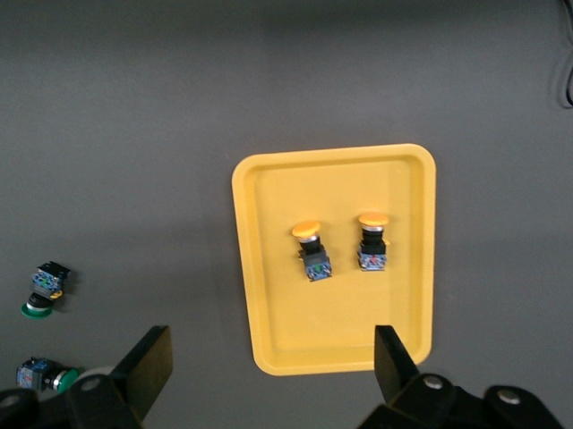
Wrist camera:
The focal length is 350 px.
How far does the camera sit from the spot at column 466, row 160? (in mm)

Around 475 mm.

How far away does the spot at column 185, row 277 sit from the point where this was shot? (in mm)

Around 525 mm.

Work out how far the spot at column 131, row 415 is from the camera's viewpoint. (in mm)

Around 84 mm.

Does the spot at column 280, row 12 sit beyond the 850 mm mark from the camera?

No.

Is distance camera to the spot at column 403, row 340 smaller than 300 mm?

No.

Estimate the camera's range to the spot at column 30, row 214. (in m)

Around 0.505 m.

